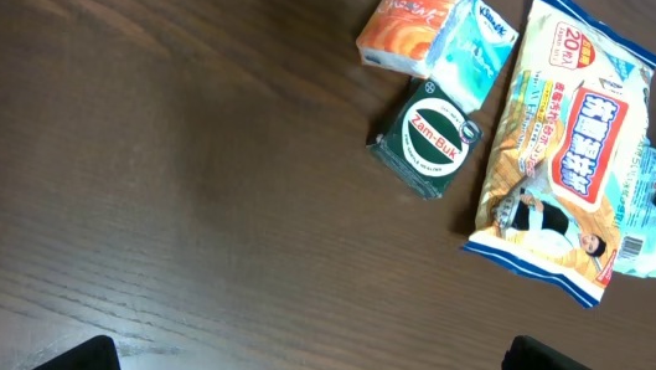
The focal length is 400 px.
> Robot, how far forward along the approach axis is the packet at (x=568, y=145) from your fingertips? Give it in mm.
The remaining forward travel before the fingers are even with the packet at (x=568, y=145) is 219 mm.
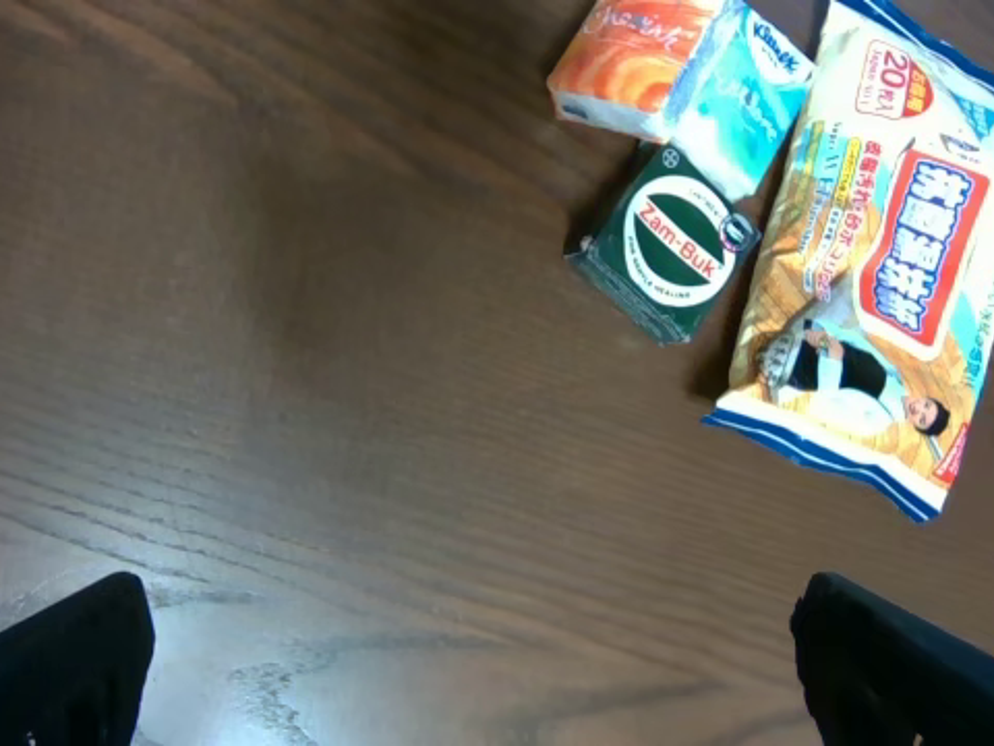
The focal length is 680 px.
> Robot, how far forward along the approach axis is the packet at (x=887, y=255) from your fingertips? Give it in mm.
The remaining forward travel before the fingers are even with the packet at (x=887, y=255) is 223 mm.
